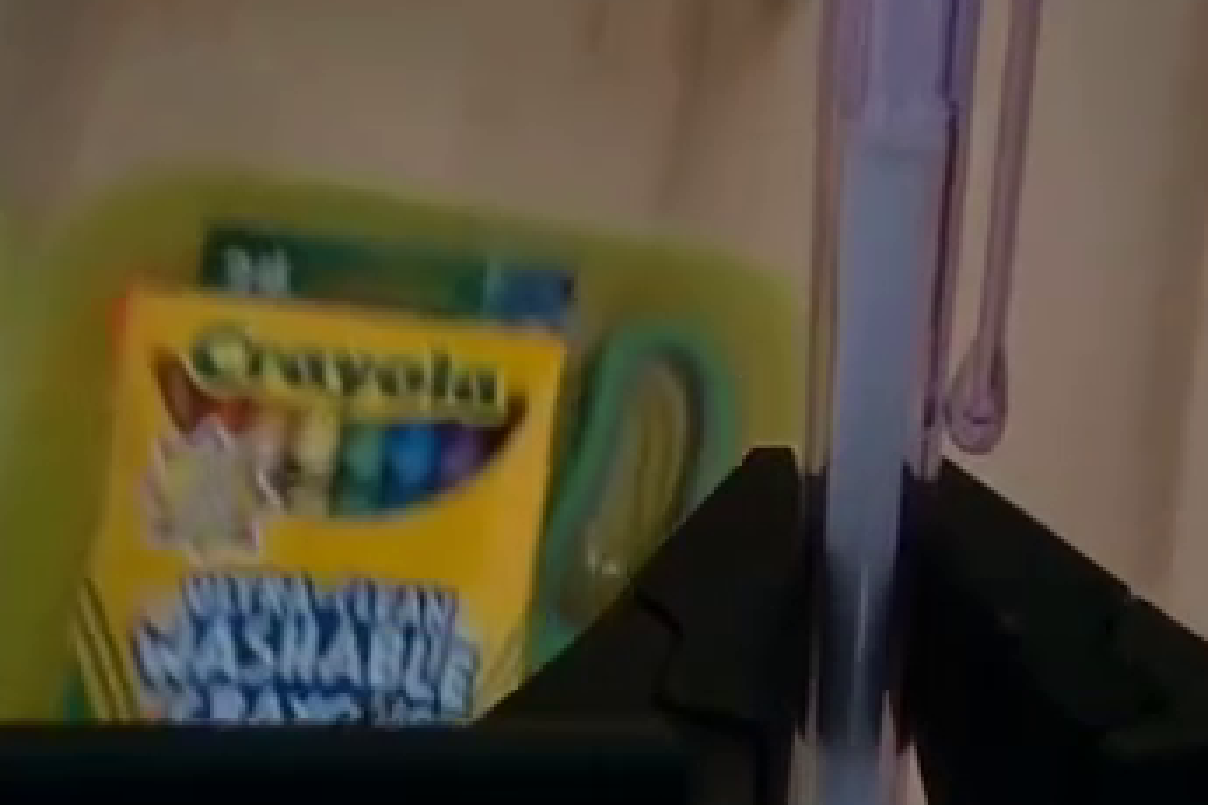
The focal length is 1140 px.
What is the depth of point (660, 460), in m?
0.239
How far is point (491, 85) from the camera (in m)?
0.245
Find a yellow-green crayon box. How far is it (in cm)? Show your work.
Location: (327, 474)
Edges: (105, 498), (533, 549)
Span in the image = √((533 - 105)² + (549 - 498)²) = 431 px
Actual span ≈ 6.9 cm
Distance = focal length × actual span / span in the image = 1140 × 6.9 / 431 = 18.3 cm
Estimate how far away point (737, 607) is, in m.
0.073
